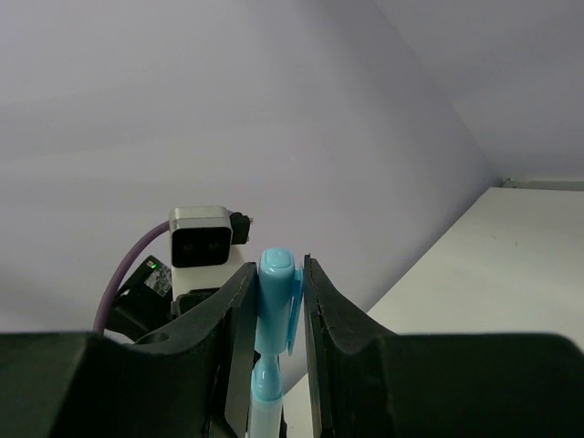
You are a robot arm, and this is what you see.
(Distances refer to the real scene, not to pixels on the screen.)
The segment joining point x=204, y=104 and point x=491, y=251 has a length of 58 cm.
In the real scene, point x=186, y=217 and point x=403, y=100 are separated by 63 cm, point to point.
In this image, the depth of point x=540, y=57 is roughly 52 cm.
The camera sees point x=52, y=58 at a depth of 59 cm.
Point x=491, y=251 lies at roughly 65 cm from the camera.
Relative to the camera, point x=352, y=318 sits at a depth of 9 cm.
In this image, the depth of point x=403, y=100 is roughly 74 cm.
